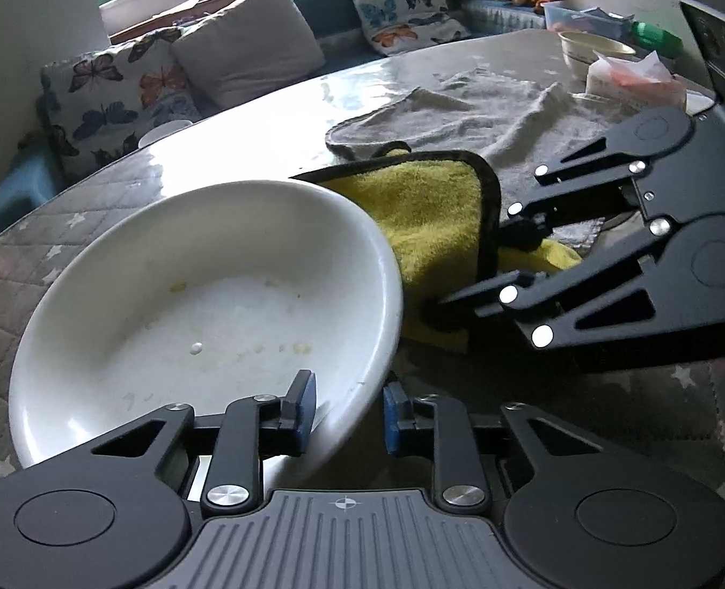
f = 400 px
Measured from the camera, is the spot at pixel (359, 21) farther than the spot at pixel (306, 248)? Answer yes or no. yes
Estimate the distance from the camera to the spot at pixel (131, 42). 112.6 cm
How far back from the lens is the plastic bag at (632, 78)? 31.7 cm
I'd like to know how much farther the white bowl at (198, 307) is than the spot at pixel (234, 391) from where the camera is. 4.3 cm
Between the cloth at (433, 211) and the white bowl at (198, 307), what's the distance? 14.9 cm
What is the distance between the camera and the cloth at (433, 211)? 18.9 cm
